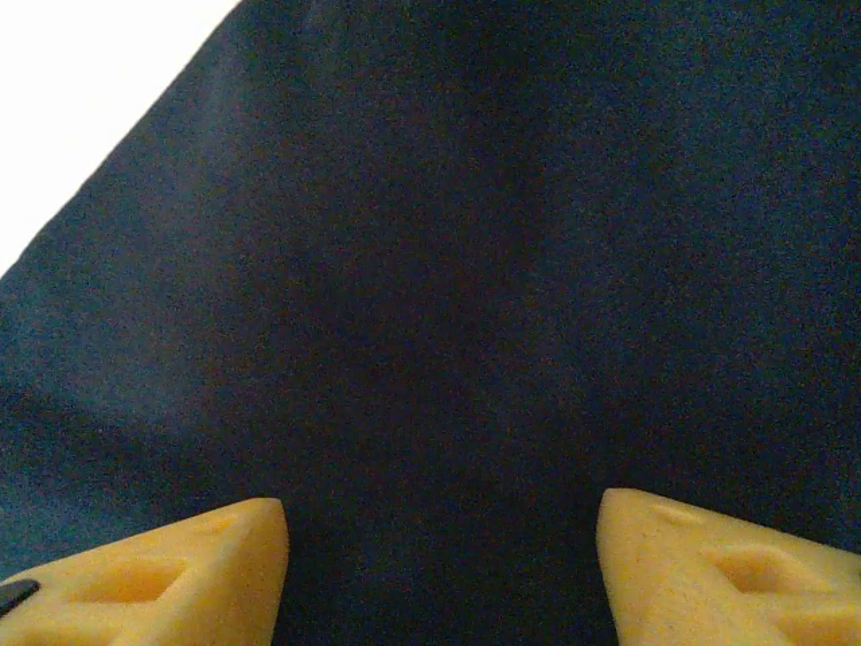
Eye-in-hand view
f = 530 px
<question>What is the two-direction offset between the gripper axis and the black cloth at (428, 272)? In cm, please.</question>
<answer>left: 0.3 cm and up: 3.5 cm</answer>
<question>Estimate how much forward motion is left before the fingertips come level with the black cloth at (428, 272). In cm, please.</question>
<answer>3.2 cm</answer>
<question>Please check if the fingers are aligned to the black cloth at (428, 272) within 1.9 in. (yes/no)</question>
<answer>yes</answer>
